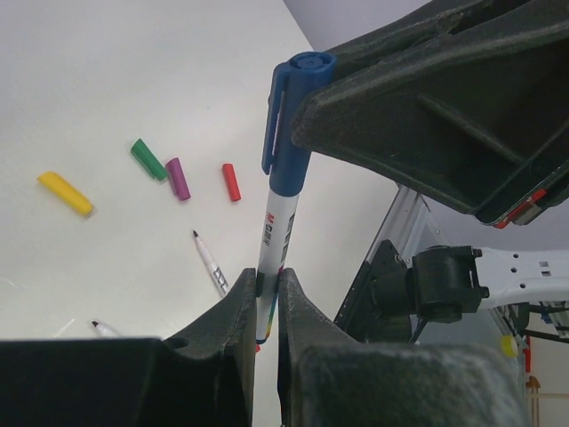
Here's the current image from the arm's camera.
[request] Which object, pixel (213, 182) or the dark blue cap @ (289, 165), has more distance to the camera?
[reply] Pixel (213, 182).
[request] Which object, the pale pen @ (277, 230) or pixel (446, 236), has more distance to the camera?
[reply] Pixel (446, 236).
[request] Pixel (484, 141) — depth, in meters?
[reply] 0.108 m.
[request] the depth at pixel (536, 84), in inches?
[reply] 4.0 in.
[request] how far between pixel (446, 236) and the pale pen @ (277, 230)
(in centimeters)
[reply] 69.8 cm.
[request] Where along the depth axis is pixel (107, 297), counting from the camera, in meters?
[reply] 0.270 m.
